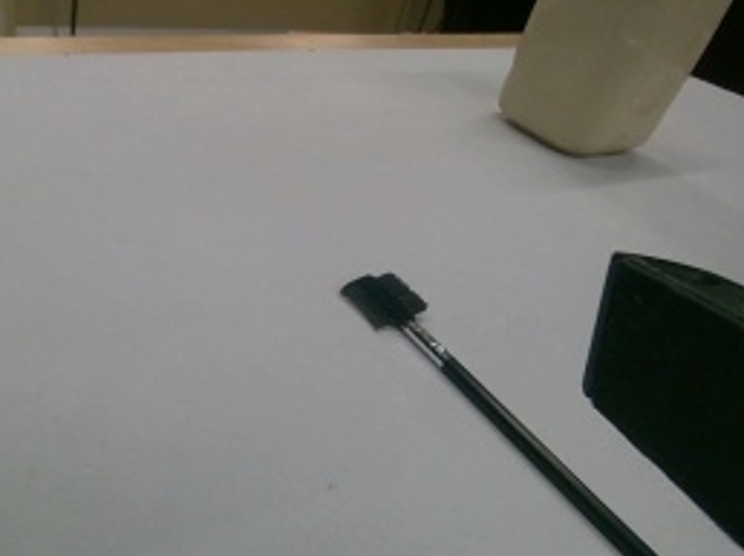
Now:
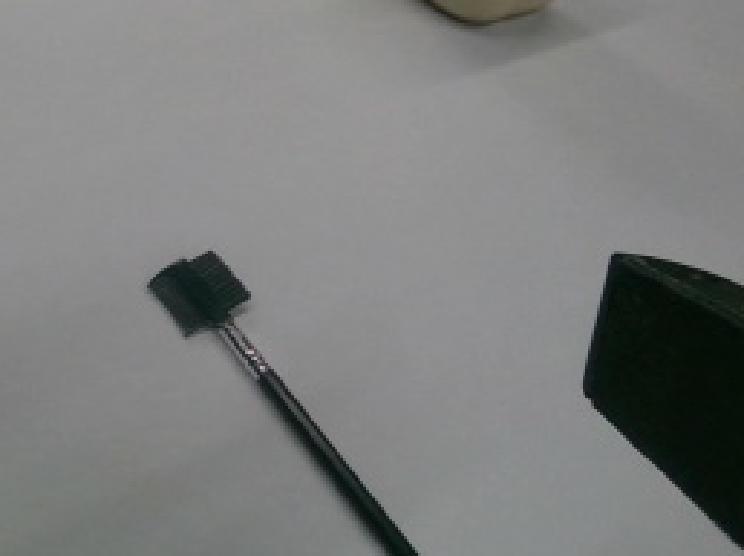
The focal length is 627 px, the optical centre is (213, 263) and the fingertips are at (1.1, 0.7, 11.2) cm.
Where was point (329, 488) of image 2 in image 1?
[517, 452]
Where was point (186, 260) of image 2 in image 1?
[371, 276]
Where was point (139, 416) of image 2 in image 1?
[346, 379]
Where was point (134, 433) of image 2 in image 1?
[343, 390]
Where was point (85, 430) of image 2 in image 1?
[302, 382]
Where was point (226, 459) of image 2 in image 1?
[425, 418]
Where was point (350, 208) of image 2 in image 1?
[496, 262]
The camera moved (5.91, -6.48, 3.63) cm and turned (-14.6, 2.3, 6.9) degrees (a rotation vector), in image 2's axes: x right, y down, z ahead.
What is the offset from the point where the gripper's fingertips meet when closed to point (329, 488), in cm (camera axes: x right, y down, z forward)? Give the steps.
Match in image 1: (517, 452)
Lens distortion: small
Without the rotation = (517, 452) rotated by (14.6, -2.3, -6.9) degrees = (487, 251)
Shift in y = 251 - 488 = -237 px
Pixels from centre = 251 - 263 = -12 px
Depth = (focal length · move down - pixels from centre · move ahead) / shift = (627 · (-6.48) - (-12) · 3.63) / (-237) = (-4062.96 - (-43.56)) / (-237) = -4019.4 / (-237) = 17.0 cm
Right of the camera = (x - centre x) · depth / focal length = (329 - 213) · 17.0 / 627 = 3.1 cm
Down from the camera = (y - centre y) · depth / focal length = (488 - 263) · 17.0 / 627 = 6.1 cm
From the fingertips = (right, down, depth) - fingertips = (3.1, 6.1, 17.0) - (1.1, 0.7, 11.2) = (2.0, 5.4, 5.8) cm
Between the fingers? no
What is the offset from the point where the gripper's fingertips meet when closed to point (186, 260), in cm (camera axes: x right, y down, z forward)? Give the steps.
Match in image 1: (371, 276)
Lens distortion: small
Without the rotation = (371, 276) rotated by (14.6, -2.3, -6.9) degrees = (340, 96)
Shift in y = 96 - 260 = -164 px
Pixels from centre = 96 - 263 = -167 px
Depth = (focal length · move down - pixels from centre · move ahead) / shift = (627 · (-6.48) - (-167) · 3.63) / (-164) = (-4062.96 - (-606.21)) / (-164) = -3456.75 / (-164) = 21.1 cm
Right of the camera = (x - centre x) · depth / focal length = (186 - 213) · 21.1 / 627 = -0.9 cm
Down from the camera = (y - centre y) · depth / focal length = (260 - 263) · 21.1 / 627 = -0.1 cm
From the fingertips = (right, down, depth) - fingertips = (-0.9, -0.1, 21.1) - (1.1, 0.7, 11.2) = (-2.0, -0.8, 9.9) cm
Between the fingers? no
